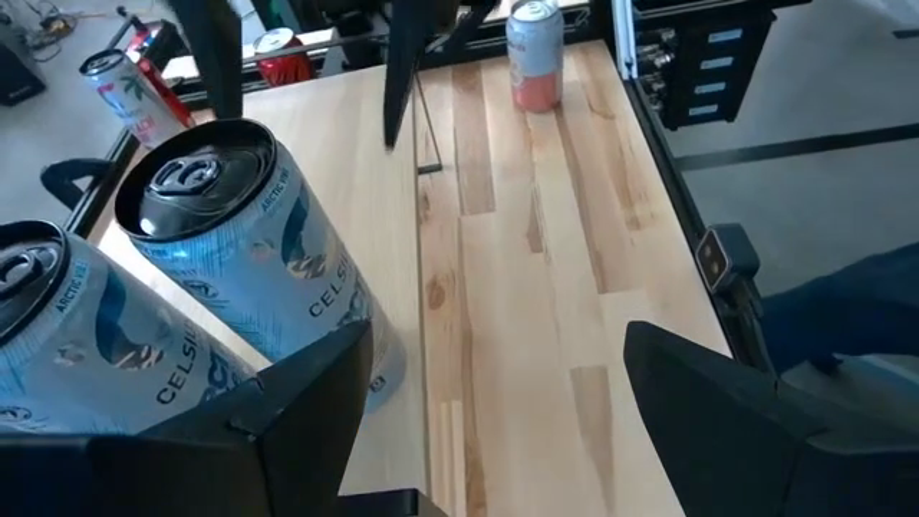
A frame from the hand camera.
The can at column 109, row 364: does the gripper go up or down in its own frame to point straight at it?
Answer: Down.
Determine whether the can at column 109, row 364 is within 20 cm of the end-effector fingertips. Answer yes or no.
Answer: Yes.
